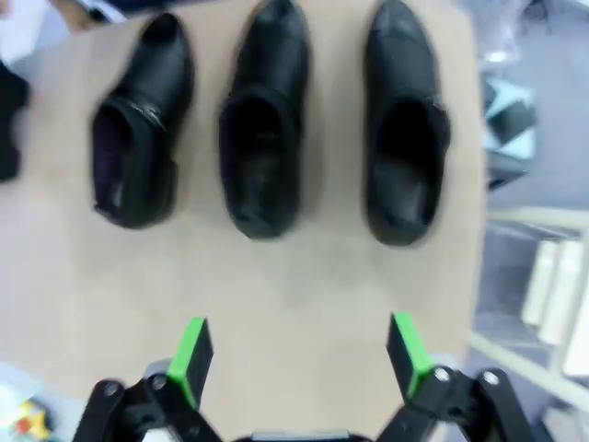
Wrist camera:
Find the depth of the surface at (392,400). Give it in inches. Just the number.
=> 13.8
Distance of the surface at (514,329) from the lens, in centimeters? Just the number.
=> 114.7
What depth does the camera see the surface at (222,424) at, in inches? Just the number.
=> 15.0
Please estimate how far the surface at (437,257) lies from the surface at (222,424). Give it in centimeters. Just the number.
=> 34.0
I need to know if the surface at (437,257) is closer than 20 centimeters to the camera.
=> no
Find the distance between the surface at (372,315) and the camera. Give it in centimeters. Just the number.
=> 35.1
